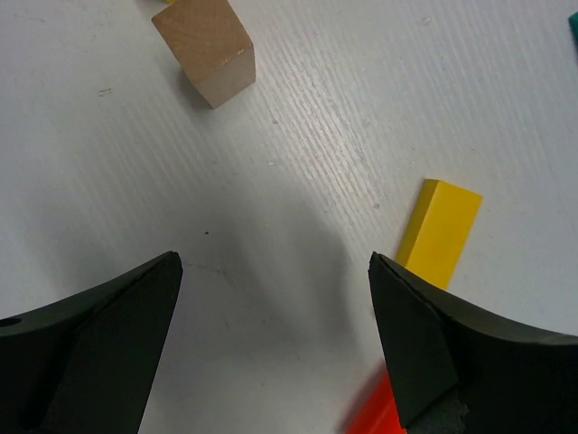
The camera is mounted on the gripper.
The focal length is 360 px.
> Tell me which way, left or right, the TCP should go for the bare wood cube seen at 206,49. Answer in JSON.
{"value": "left"}
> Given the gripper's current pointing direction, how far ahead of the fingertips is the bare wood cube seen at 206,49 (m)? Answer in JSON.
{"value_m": 0.035}
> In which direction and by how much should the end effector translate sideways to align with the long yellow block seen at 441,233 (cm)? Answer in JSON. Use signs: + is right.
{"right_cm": 7.9}
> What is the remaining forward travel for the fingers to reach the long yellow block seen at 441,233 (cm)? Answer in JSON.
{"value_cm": 2.2}
